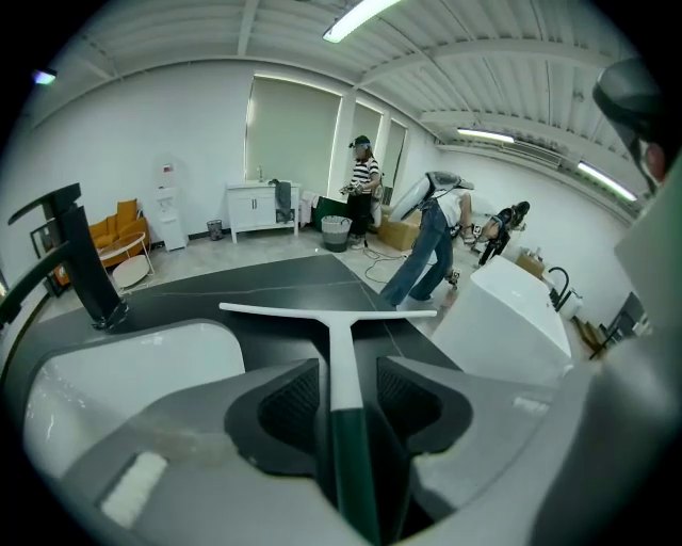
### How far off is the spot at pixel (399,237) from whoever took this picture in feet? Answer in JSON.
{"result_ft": 7.8}

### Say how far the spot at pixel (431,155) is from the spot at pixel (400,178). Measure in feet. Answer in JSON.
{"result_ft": 4.2}

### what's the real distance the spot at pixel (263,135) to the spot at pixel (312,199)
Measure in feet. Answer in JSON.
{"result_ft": 4.1}

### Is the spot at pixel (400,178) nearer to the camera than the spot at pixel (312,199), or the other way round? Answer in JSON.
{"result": "spot at pixel (312,199)"}

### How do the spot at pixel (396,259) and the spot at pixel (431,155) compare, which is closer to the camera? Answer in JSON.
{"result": "spot at pixel (396,259)"}

